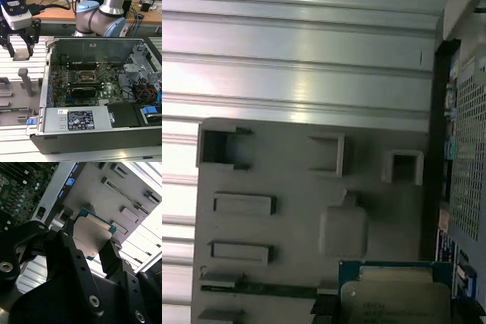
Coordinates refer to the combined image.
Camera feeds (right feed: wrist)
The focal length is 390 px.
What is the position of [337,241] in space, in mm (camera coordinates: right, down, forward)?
(8, 48, 235)

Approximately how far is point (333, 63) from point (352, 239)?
20.1 centimetres

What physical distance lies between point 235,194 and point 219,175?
0.03m

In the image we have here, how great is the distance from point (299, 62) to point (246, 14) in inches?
2.71

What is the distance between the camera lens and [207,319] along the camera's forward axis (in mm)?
367

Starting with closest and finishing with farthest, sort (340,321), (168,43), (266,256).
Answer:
1. (340,321)
2. (266,256)
3. (168,43)

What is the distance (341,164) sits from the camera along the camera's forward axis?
0.33 meters

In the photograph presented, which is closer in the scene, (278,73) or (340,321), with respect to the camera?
(340,321)

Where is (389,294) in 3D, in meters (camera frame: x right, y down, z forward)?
(0.025, 0.050, 0.145)

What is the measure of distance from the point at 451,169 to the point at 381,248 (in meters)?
0.11

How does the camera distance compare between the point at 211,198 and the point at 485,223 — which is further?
the point at 211,198

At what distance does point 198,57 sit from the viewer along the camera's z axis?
1.291 ft

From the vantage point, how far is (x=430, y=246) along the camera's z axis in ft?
1.17

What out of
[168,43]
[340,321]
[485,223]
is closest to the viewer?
[340,321]

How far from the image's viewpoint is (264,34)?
0.39 meters

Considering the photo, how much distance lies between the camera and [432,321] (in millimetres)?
142

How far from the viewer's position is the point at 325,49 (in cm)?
37.8

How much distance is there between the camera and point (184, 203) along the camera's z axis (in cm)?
39.7

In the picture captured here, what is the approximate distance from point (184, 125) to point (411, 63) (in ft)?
0.75

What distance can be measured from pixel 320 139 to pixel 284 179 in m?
0.05

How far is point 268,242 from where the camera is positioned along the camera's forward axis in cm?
38.1

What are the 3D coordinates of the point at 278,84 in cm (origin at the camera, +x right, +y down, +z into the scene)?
(-4.3, -7.5, 38.4)

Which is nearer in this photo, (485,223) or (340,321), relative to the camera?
(340,321)
